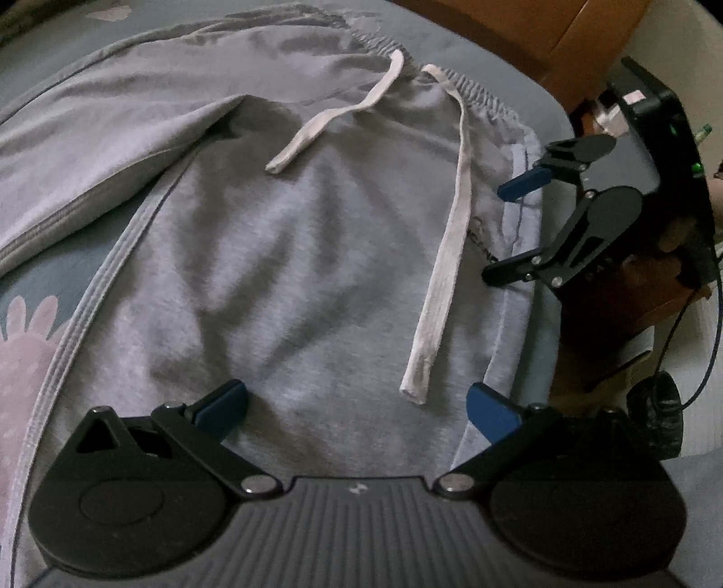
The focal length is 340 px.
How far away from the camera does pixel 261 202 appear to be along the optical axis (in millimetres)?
179

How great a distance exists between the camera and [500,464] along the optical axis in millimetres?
64

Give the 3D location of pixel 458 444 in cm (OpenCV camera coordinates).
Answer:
(5.2, 7.6, 16.3)

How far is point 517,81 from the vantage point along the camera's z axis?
0.457 m

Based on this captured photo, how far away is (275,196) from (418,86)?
0.222 m

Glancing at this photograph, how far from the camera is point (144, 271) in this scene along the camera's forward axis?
142mm

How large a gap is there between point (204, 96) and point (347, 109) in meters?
0.115

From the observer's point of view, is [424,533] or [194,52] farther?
[194,52]

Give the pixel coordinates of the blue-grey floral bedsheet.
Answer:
[27, 326]

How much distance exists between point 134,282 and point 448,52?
1.747 feet

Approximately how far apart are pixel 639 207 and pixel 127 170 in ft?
0.977

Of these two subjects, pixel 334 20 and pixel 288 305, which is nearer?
pixel 288 305

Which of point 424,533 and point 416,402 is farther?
point 416,402

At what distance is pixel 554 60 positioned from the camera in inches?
18.06

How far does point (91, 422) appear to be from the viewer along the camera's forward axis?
6.9 centimetres

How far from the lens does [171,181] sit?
0.527ft

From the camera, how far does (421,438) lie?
0.519 ft

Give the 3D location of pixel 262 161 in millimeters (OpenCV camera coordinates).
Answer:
(-61, -87, 189)
